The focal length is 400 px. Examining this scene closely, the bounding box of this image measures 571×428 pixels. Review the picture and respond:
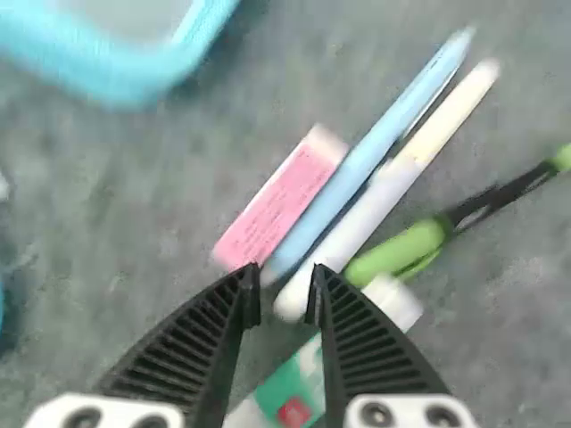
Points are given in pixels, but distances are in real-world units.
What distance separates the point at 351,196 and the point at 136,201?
74 mm

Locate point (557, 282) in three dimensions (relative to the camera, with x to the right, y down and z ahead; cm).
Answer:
(10.9, 2.8, 16.7)

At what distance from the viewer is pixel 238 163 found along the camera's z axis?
141 mm

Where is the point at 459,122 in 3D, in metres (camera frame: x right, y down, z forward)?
(0.065, -0.036, 0.160)

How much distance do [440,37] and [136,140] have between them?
0.417 feet

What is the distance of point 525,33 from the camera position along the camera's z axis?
0.179 m

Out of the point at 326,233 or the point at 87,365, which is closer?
the point at 87,365

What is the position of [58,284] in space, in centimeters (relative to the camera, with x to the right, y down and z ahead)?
(-7.3, 2.2, 12.5)

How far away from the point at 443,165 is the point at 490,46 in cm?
5.9

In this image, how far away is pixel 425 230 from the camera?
15.1 centimetres

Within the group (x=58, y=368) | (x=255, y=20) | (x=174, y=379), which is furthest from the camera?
(x=255, y=20)

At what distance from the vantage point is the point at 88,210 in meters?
0.129

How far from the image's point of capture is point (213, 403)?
87 millimetres

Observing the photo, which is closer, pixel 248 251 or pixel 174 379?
pixel 174 379

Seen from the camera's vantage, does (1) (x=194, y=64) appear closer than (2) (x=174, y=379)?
No

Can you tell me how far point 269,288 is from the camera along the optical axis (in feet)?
0.465

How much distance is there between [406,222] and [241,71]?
0.083 metres

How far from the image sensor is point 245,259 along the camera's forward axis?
13.5cm

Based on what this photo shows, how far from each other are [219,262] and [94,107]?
0.065 meters

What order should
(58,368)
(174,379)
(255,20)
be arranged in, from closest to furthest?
(174,379)
(58,368)
(255,20)

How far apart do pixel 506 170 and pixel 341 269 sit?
0.083 m

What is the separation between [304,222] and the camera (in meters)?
0.140

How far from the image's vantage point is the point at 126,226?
0.428 ft
